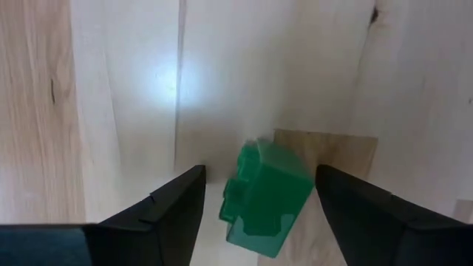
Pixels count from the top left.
**Question:** Do you know how far the fingertips are from the small green block at pixel (265, 196)? No need to be exact.
**Answer:** 23 mm

